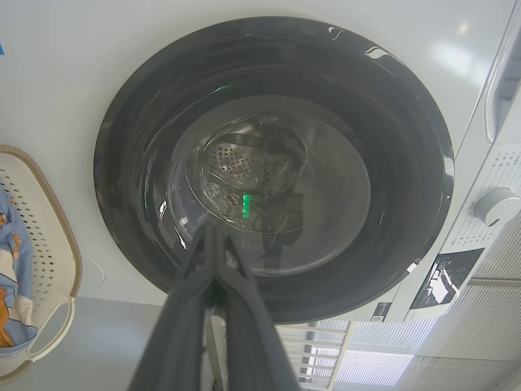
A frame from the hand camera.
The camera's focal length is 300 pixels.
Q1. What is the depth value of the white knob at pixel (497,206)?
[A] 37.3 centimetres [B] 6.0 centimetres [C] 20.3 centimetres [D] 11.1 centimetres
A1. [A]

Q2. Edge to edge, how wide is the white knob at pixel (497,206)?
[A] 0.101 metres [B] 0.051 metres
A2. [B]

